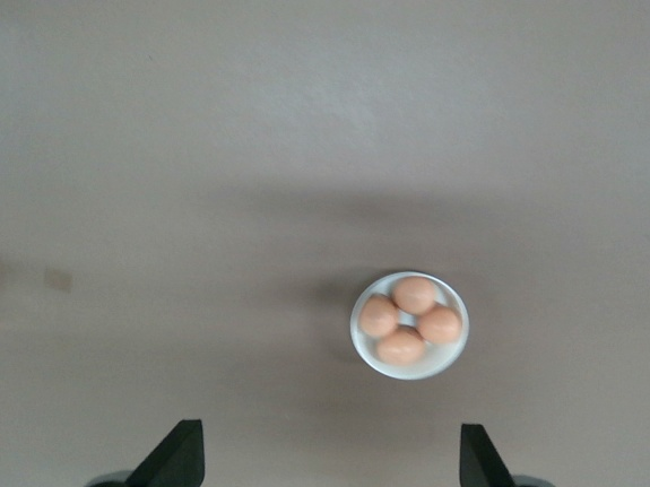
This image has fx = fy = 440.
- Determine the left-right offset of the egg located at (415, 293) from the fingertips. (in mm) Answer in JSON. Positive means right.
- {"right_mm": 65}
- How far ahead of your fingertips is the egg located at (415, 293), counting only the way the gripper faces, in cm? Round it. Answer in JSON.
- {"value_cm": 28}
